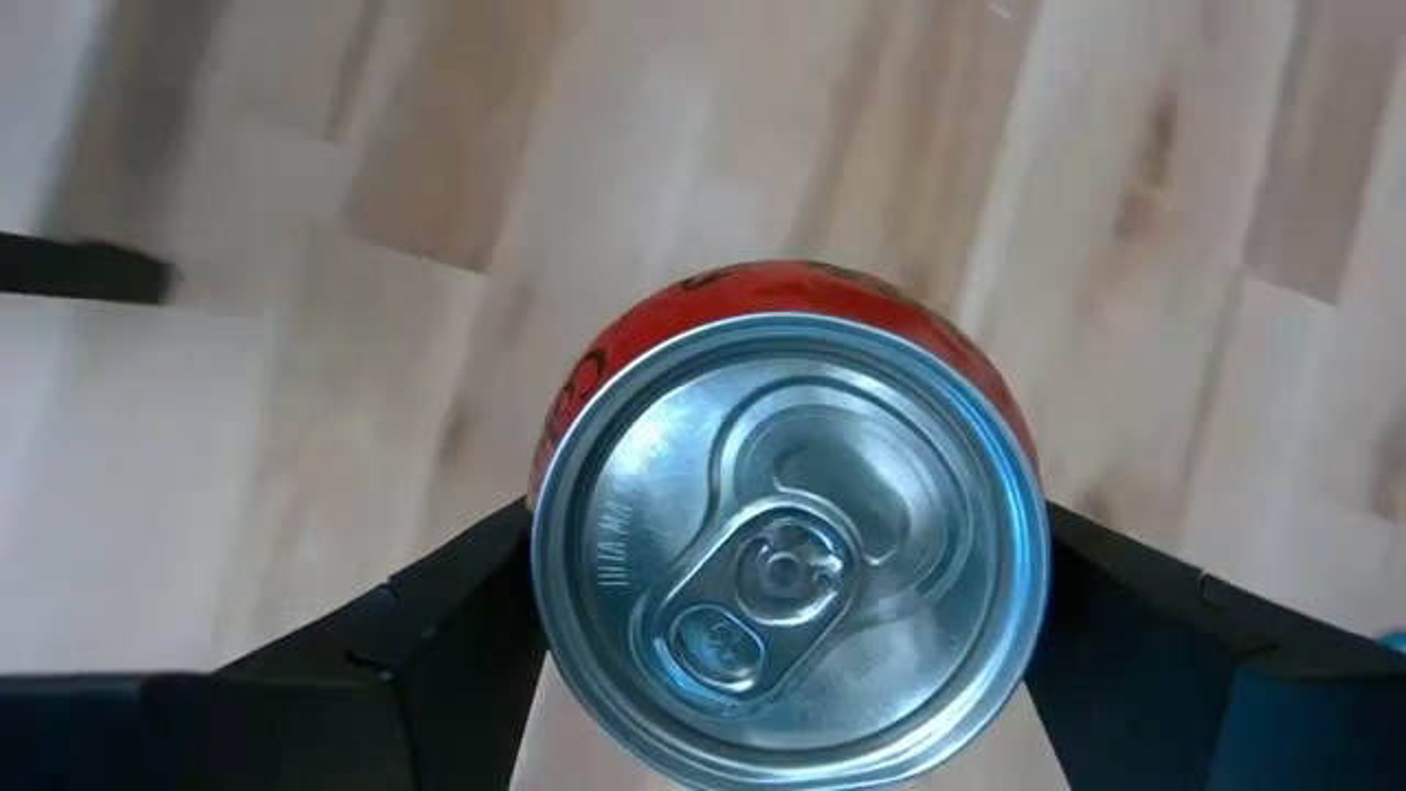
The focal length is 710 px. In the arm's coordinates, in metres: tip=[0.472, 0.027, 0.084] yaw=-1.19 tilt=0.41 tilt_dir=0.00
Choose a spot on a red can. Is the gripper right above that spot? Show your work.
Red can: pixel (759, 286)
Where the gripper would land: (773, 526)
Offset right in the picture ≈ -0.010 m
Offset up in the picture ≈ 0.030 m
Picture right, in the arm's axes = (cos(yaw), sin(yaw)) = (cos(-1.19), sin(-1.19)) = (0.372, -0.928)
Picture up, in the arm's axes = (-sin(yaw), cos(yaw)) = (0.928, 0.372)
Move = offset right × picture right + offset up × picture up = -0.010 × (0.372, -0.928) + 0.030 × (0.928, 0.372) = (0.024, 0.020) m
Goal = tip + move = (0.472, 0.027) + (0.024, 0.020) = (0.496, 0.047) m
Distance to move = √(0.024² + 0.020²) = 0.031 m
Lined up (within 0.02 m)? 0.031 ≥ 0.02, so no
